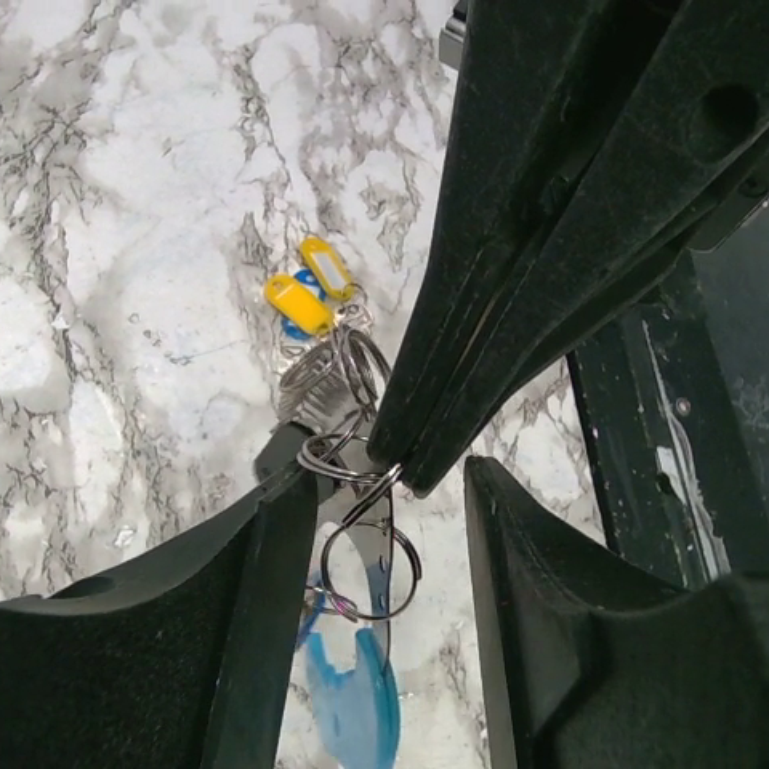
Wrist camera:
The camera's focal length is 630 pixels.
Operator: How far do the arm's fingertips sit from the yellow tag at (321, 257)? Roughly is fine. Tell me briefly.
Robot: 274 millimeters from the fingertips.
